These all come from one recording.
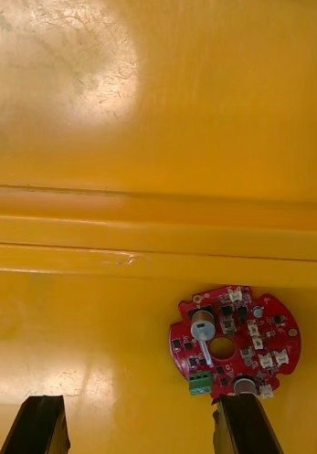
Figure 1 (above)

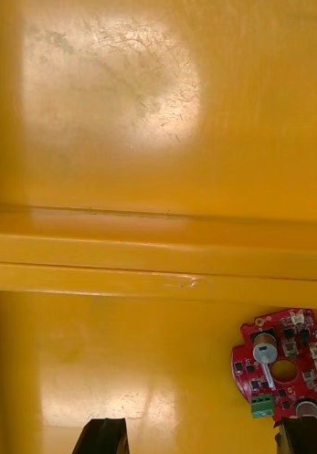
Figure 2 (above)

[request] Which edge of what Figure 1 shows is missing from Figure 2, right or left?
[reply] Right
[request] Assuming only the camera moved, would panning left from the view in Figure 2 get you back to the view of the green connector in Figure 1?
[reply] No
